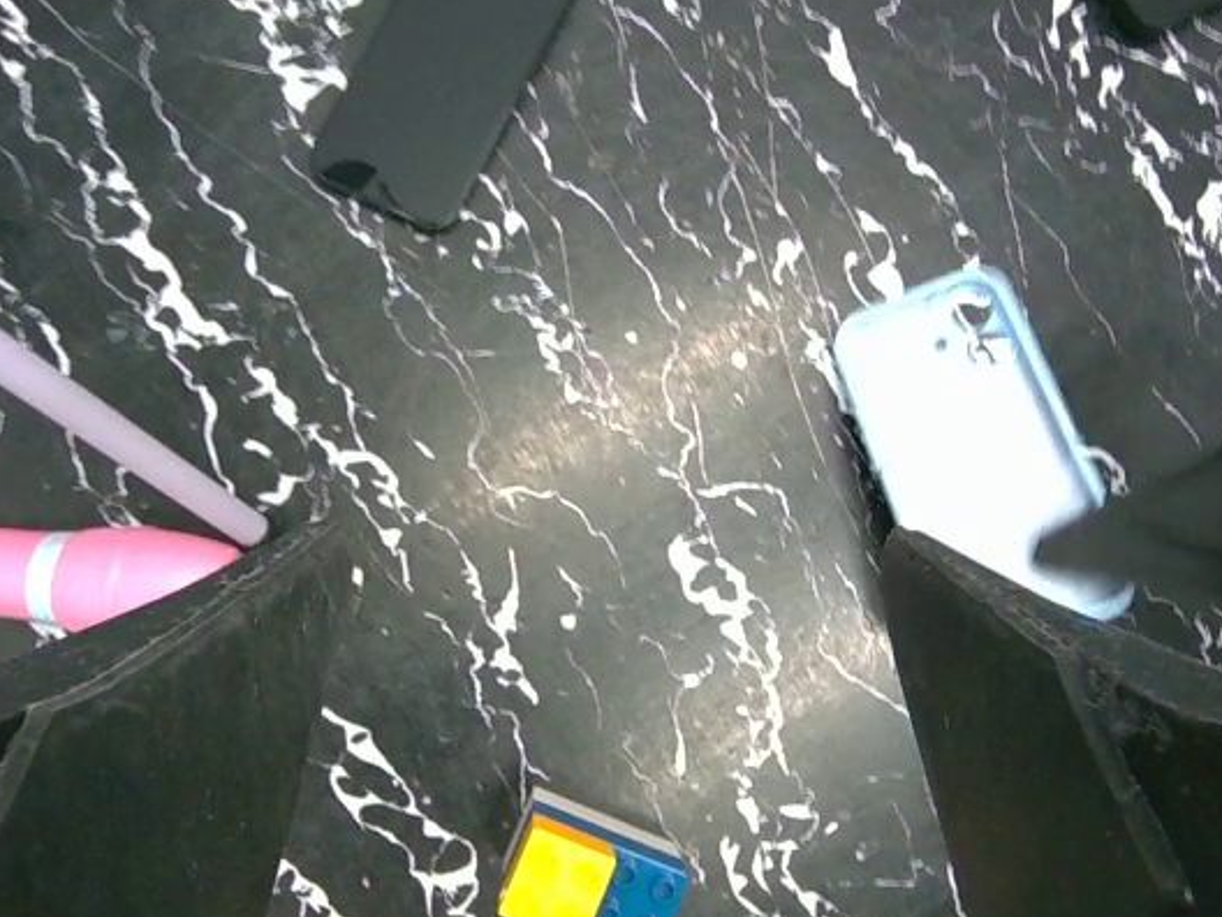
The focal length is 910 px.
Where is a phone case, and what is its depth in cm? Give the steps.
Location: (980, 461)
Opposite edges: (892, 507), (1073, 424)
Apparent size = sqrt((1073 - 892)^2 + (507 - 424)^2) = 199 px
True size: about 8.8 cm
Depth = focal length * true size / apparent size = 910 * 8.8 / 199 = 40.2 cm
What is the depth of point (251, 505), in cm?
37.8
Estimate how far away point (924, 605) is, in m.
0.130
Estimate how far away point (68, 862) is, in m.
0.075
